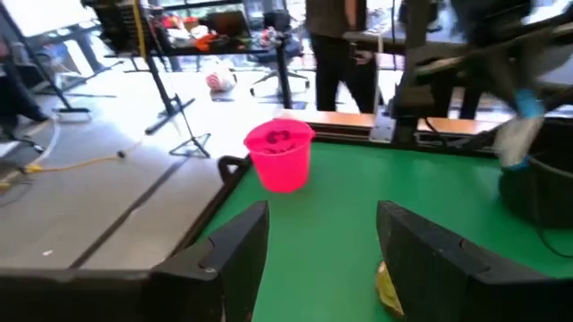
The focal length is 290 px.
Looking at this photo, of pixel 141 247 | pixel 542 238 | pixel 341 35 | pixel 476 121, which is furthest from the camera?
pixel 141 247

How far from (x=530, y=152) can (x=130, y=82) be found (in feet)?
14.407

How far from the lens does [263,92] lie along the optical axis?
313.7 centimetres

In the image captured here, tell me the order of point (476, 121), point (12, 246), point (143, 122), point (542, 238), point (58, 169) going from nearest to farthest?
point (542, 238)
point (476, 121)
point (12, 246)
point (58, 169)
point (143, 122)

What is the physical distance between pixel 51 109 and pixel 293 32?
325.2 centimetres

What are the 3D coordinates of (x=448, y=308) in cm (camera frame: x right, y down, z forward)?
(3.4, 3.1, 6.2)

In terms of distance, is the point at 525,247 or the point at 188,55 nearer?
the point at 525,247

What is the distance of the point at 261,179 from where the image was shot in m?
0.645

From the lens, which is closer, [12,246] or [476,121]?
[476,121]

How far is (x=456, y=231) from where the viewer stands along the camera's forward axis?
50.8 cm

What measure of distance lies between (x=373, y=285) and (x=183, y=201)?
170.6 centimetres

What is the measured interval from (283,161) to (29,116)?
398.5 centimetres

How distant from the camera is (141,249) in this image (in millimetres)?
1653

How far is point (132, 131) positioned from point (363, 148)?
2.727 m

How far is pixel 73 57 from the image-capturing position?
12.367 feet

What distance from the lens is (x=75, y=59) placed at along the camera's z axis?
12.424 feet

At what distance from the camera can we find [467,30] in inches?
12.07

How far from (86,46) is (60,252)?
322.2 centimetres

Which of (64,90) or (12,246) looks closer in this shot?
(12,246)

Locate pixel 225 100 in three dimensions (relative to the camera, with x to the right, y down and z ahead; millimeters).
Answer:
(-693, -685, 3135)

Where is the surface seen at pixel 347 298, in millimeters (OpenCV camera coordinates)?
(89, 204, 438)

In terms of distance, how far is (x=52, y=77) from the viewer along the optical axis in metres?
3.297

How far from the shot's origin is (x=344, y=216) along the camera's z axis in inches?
22.34
